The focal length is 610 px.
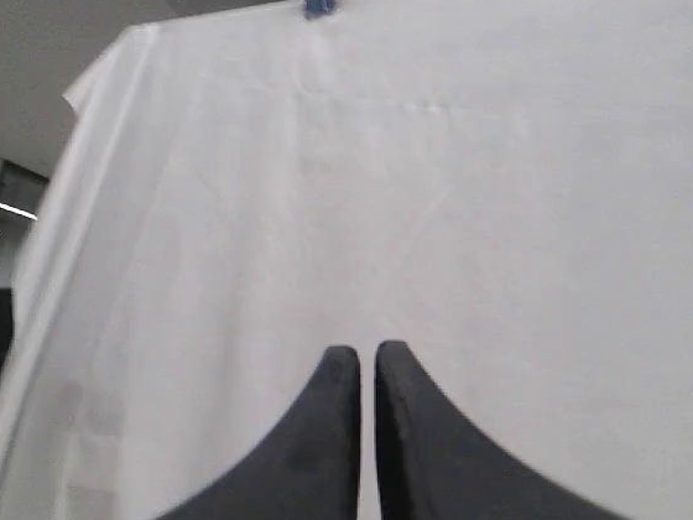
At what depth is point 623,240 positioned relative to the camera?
698 millimetres

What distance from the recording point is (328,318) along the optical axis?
0.767m

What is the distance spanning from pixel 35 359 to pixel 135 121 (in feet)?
1.246

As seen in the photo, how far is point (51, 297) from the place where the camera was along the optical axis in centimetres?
86.7

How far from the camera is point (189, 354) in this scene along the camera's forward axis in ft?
2.626

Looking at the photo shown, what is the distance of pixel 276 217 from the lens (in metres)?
0.818

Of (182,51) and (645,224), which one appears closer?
(645,224)

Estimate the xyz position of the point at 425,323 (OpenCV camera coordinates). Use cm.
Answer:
(9.4, 7.7, 73.7)

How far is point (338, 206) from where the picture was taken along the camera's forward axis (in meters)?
0.805

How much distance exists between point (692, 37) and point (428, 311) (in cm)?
46.2

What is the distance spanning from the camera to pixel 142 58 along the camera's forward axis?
0.988 metres

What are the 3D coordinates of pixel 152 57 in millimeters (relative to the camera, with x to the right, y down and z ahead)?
(-316, -330, 989)

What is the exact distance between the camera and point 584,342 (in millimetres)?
690

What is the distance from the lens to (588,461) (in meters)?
0.666

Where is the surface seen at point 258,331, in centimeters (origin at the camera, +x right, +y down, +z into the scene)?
(-11.3, 9.1, 78.2)

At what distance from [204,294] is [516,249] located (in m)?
0.407

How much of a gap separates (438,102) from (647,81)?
0.253 metres

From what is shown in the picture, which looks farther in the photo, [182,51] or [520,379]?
[182,51]

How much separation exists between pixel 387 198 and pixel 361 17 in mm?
298

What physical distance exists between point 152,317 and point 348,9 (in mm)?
531
